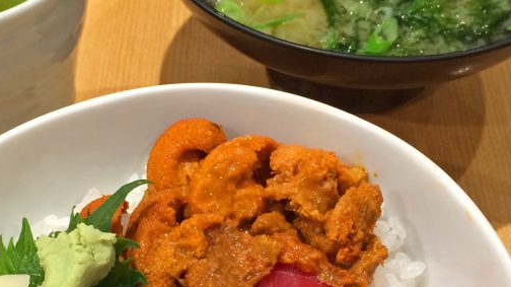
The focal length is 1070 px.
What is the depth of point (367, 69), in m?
0.30
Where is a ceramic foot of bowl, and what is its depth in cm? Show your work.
Pixel: (344, 93)
Endpoints: (271, 83), (415, 97)
Apparent size = sqrt((415 - 271)^2 + (97 - 83)^2) = 145 px
Real size: about 4.6 cm
Distance from the camera = focal length * real size / apparent size = 1070 * 4.6 / 145 = 33.9 cm
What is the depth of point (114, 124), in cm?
30.3
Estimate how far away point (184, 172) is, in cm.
28.9
